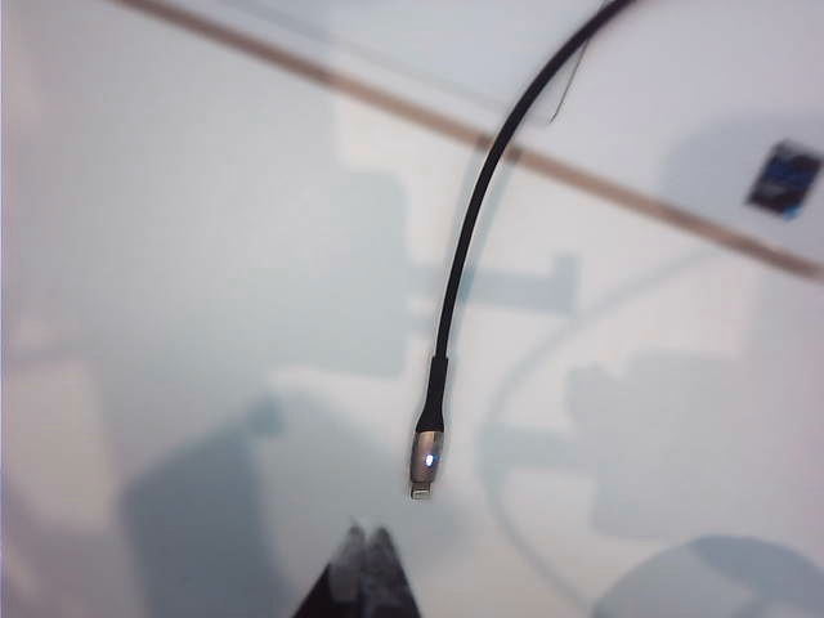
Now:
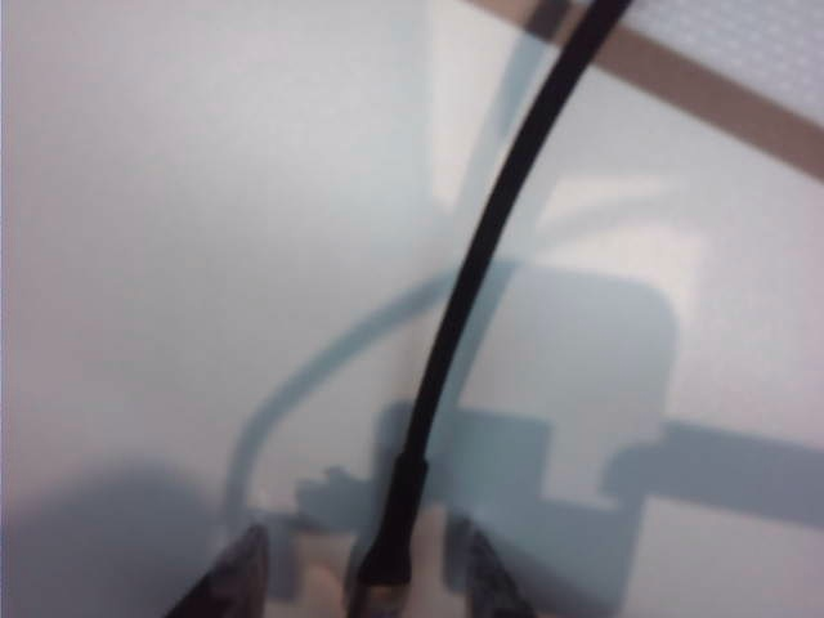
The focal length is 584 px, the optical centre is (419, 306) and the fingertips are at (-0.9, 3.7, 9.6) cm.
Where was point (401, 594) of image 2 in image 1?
[440, 436]
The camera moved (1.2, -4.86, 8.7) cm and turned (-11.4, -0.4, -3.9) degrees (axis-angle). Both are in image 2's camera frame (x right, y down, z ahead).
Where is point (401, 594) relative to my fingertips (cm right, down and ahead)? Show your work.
In image 1: (440, 436)
Lens distortion: small
Without the rotation = (440, 436) rotated by (11.4, 0.4, 3.9) degrees = (439, 319)
Parallax in y = 319 - 594 = -275 px
Pixels from centre = 319 - 306 = 13 px
Depth = (focal length * move down - pixels from centre * move ahead) / parallax = (584 * (-4.86) - 13 * 8.7) / (-275) = (-2838.24 - 113.1) / (-275) = -2951.34 / (-275) = 10.7 cm
Right of the camera = (x - centre x) * depth / focal length = (401 - 419) * 10.7 / 584 = -0.3 cm
Down from the camera = (y - centre y) * depth / focal length = (594 - 306) * 10.7 / 584 = 5.3 cm
From the fingertips = (right, down, depth) - fingertips = (-0.3, 5.3, 10.7) - (-0.9, 3.7, 9.6) = (0.6, 1.6, 1.1) cm
Would the fingertips close on that exact spot? no
